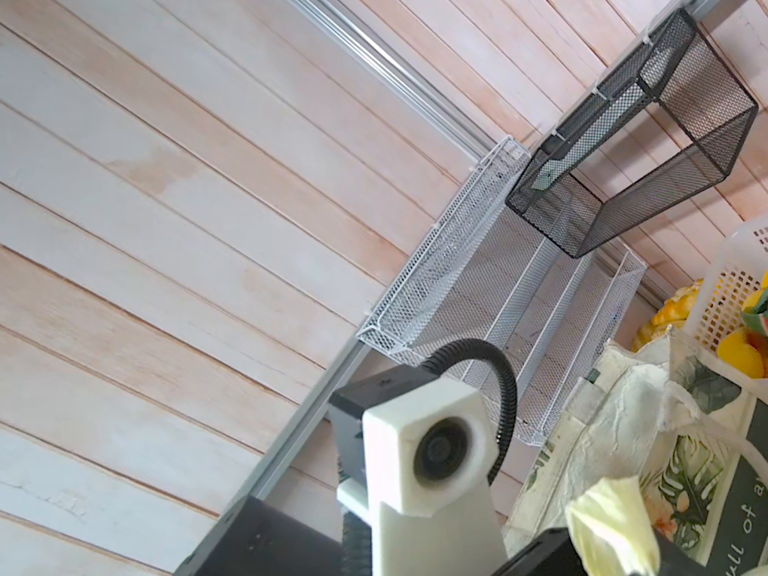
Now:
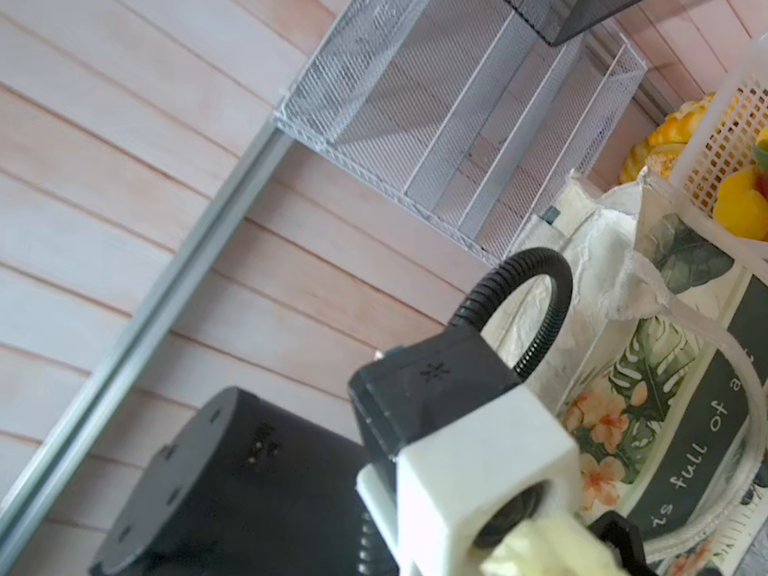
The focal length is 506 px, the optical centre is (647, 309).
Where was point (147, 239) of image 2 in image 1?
[242, 443]
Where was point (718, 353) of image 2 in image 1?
[742, 459]
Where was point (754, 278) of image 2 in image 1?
[759, 401]
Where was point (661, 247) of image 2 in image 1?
[687, 379]
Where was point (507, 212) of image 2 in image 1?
[536, 394]
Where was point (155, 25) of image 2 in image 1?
[276, 275]
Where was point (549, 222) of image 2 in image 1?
[592, 381]
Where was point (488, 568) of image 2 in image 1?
moved
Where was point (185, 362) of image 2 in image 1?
hidden
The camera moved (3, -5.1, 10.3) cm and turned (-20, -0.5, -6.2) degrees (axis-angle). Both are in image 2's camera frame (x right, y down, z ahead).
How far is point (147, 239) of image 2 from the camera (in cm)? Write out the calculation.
In image 1: (242, 443)
Lens distortion: small, but non-square pixels can throw off triangulation
Depth ≈ 53.5 cm
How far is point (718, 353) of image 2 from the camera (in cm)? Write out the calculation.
In image 1: (742, 459)
Lens distortion: small, but non-square pixels can throw off triangulation
Depth ≈ 34.5 cm
